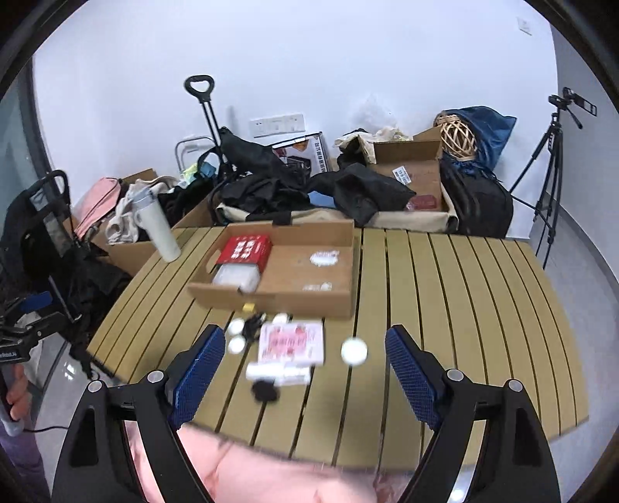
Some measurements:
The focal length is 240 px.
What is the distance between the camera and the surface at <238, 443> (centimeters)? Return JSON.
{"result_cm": 26.4}
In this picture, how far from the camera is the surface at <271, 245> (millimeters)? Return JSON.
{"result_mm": 583}
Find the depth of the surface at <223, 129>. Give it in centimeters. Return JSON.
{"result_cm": 80.5}
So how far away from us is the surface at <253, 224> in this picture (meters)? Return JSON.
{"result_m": 0.564}
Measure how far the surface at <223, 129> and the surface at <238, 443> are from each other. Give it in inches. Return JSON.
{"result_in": 38.8}
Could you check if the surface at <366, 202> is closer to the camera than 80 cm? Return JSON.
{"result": true}
